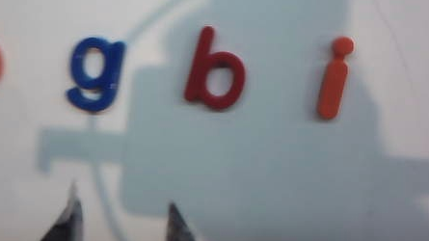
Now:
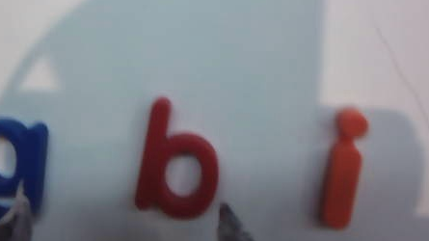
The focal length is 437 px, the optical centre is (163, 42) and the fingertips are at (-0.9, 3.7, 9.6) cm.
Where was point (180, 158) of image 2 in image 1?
[218, 69]
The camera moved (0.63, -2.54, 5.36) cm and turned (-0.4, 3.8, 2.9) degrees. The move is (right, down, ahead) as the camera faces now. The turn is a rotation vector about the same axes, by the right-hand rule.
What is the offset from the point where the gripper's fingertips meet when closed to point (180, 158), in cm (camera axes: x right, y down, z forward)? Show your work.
Match in image 1: (218, 69)
Lens distortion: small
Without the rotation = (218, 69) rotated by (0.4, -3.8, -2.9) degrees = (190, 64)
Parallax in y = 64 - 158 = -94 px
Pixels from centre = 64 - 42 = 22 px
Depth = (focal length * move down - pixels from centre * move ahead) / parallax = (437 * (-2.54) - 22 * 5.36) / (-94) = (-1109.98 - 117.92) / (-94) = -1227.9 / (-94) = 13.1 cm
Right of the camera = (x - centre x) * depth / focal length = (180 - 163) * 13.1 / 437 = 0.5 cm
Down from the camera = (y - centre y) * depth / focal length = (158 - 42) * 13.1 / 437 = 3.5 cm
From the fingertips = (right, down, depth) - fingertips = (0.5, 3.5, 13.1) - (-0.9, 3.7, 9.6) = (1.4, -0.2, 3.5) cm
Would closing now pinch that exact spot? no
